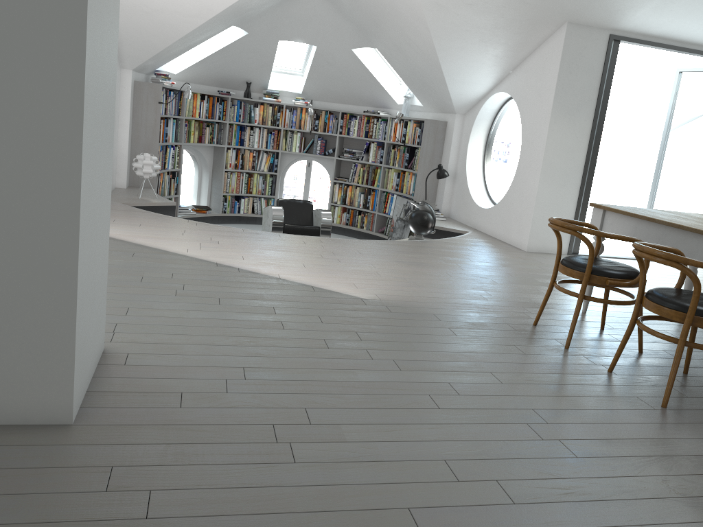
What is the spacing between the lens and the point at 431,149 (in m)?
8.91

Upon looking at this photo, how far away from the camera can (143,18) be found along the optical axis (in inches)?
252

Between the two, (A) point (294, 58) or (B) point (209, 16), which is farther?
(A) point (294, 58)

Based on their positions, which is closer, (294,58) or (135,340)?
(135,340)

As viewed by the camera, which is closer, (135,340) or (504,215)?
(135,340)

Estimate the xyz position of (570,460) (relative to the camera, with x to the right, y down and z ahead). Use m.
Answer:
(0.83, 0.81, 2.29)

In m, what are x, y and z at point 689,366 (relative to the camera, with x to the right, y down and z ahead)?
(1.96, 0.71, 3.53)

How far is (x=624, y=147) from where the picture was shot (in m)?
20.8

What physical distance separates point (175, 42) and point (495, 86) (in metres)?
3.93

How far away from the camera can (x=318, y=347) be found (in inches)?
123

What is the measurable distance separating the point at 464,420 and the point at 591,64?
520 centimetres

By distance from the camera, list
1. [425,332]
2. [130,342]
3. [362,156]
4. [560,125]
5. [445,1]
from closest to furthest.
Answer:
1. [130,342]
2. [425,332]
3. [445,1]
4. [560,125]
5. [362,156]

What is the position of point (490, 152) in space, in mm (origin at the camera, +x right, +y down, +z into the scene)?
(4974, -3314, 21773)

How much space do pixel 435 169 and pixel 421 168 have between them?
51cm

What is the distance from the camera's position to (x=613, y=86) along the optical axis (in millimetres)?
20728

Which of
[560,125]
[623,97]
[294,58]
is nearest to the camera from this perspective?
[560,125]

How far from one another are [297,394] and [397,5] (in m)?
5.16

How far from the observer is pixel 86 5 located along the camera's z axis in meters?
1.85

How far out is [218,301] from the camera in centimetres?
366

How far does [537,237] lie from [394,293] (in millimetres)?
3037

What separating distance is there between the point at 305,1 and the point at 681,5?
4.57 metres

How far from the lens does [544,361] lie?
3.33 metres

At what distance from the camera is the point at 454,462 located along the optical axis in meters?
2.17
